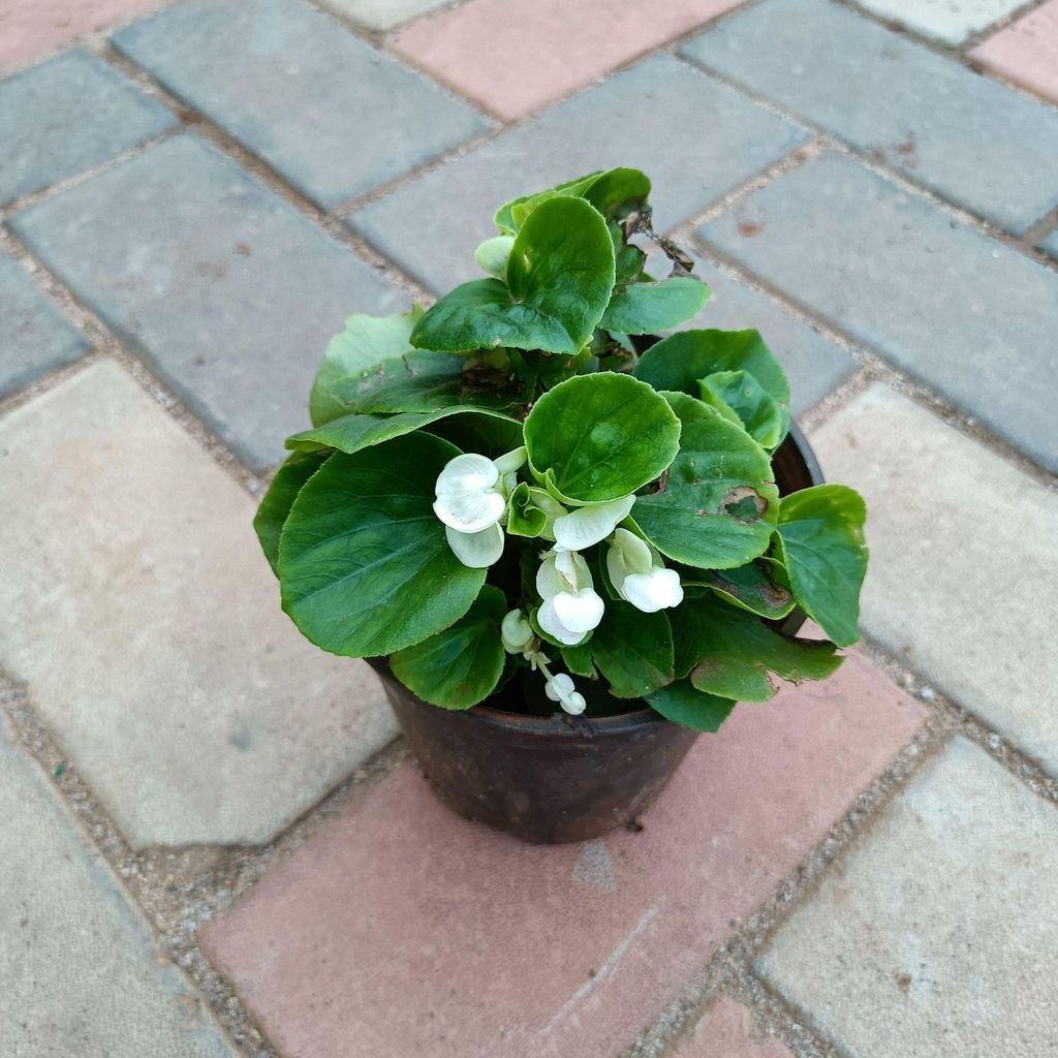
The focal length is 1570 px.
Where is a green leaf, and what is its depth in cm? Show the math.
Position in the image: (376, 429)
Opposite edges: (287, 443), (514, 417)
Size in pixels = √((514 - 287)² + (443 - 417)²) = 228 px
Real size ≈ 5.2 cm
Depth = focal length · real size / size in pixels = 1570 · 5.2 / 228 = 35.8 cm
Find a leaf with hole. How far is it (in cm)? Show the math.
Position in the image: (712, 497)
Opposite edges: (697, 565), (727, 422)
Size in pixels = √((727 - 697)² + (565 - 422)²) = 146 px
Real size ≈ 3.5 cm
Depth = focal length · real size / size in pixels = 1570 · 3.5 / 146 = 37.6 cm
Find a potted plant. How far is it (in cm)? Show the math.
Position in the image: (562, 518)
Opposite edges: (520, 200), (604, 830)
Size in pixels = √((604 - 520)² + (830 - 200)²) = 636 px
Real size ≈ 15.5 cm
Depth = focal length · real size / size in pixels = 1570 · 15.5 / 636 = 38.3 cm
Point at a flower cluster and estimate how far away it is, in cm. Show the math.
Position in the image: (559, 566)
Opposite edges: (444, 469), (654, 613)
Size in pixels = √((654 - 444)² + (613 - 469)²) = 255 px
Real size ≈ 5.8 cm
Depth = focal length · real size / size in pixels = 1570 · 5.8 / 255 = 35.7 cm
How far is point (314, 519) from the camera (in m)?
0.368
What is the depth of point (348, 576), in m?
0.369
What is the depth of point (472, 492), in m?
0.349
